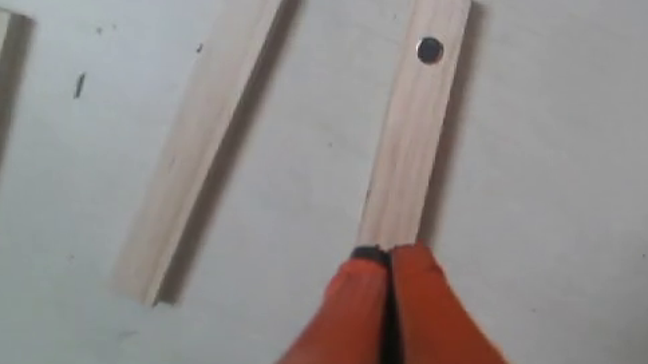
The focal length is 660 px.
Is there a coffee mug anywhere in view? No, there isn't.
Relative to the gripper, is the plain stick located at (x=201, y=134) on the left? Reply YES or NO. YES.
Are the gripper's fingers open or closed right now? Closed, or very nearly.
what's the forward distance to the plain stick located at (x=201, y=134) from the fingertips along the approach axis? Approximately 8.1 centimetres.
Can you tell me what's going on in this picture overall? Pale wooden strips lie on a light, off-white surface with a few small dark specks on it. One strip has a round, shiny dark disc near its upper end. Orange gripper fingers reach in from the bottom, over the lower end of that strip.
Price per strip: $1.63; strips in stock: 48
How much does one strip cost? One strip costs $1.63.
